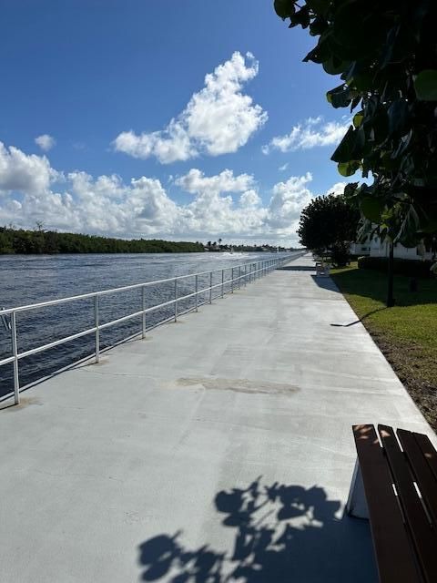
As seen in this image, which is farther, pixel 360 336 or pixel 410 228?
pixel 360 336

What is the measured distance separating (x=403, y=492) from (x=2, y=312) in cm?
343

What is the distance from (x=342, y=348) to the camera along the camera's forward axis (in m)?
6.68

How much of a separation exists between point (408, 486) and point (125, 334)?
1084cm

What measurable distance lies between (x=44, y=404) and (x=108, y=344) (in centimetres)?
699

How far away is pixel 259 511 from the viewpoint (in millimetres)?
2436

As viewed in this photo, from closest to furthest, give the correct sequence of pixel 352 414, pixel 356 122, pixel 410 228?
1. pixel 410 228
2. pixel 356 122
3. pixel 352 414

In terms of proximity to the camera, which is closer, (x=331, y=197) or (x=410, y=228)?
(x=410, y=228)

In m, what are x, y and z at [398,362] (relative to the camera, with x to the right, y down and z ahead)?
(2.64, 1.04, 6.05)

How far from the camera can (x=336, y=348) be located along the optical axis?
6.65 metres

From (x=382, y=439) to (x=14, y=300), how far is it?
2138cm

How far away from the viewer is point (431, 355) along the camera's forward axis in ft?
21.2

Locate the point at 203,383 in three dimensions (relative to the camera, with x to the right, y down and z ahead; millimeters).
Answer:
(-173, 1061, 4723)

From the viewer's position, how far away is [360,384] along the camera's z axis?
485 centimetres

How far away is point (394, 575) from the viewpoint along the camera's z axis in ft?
4.88

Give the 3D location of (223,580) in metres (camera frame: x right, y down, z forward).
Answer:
(0.02, 1.36, 1.94)

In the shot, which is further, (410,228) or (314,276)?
(314,276)

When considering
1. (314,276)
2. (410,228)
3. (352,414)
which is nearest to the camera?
(410,228)

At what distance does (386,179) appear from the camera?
80.6 inches

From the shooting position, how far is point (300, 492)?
2645 mm

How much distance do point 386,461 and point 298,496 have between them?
68 centimetres

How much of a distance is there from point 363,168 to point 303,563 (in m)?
1.98

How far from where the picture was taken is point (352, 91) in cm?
187
